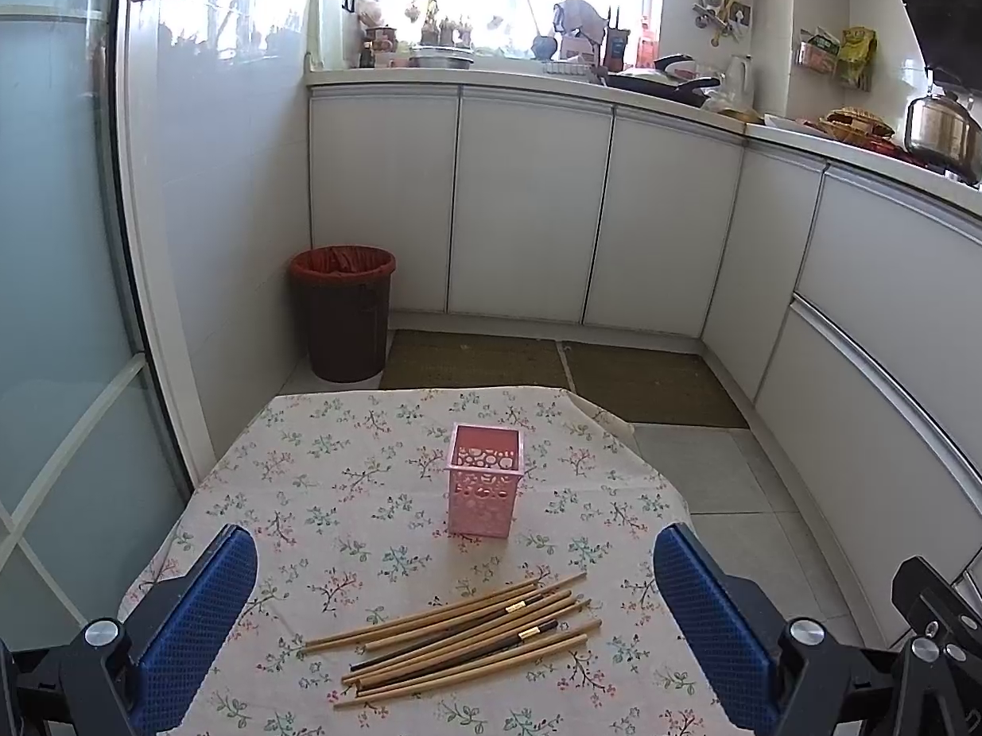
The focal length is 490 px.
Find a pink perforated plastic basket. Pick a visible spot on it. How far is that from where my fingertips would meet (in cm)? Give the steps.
Where the fingertips would meet: pixel (457, 522), depth ≈ 13.1 cm
Pink perforated plastic basket: pixel (487, 501), depth ≈ 49.4 cm
Forward = object depth - fingertip depth = 49.4 - 13.1 = 36.3 cm
Right of the fingertips ≈ 3.0 cm
Down from the fingertips ≈ 7.4 cm
Straight-line distance = √(forward² + right² + down²) = √(36.3² + 3.0² + 7.4²) = 37.2 cm
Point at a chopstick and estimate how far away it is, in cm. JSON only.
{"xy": [539, 648], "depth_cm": 40.7}
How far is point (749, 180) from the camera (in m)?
1.082
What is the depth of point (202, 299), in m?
0.760
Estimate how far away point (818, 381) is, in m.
0.835
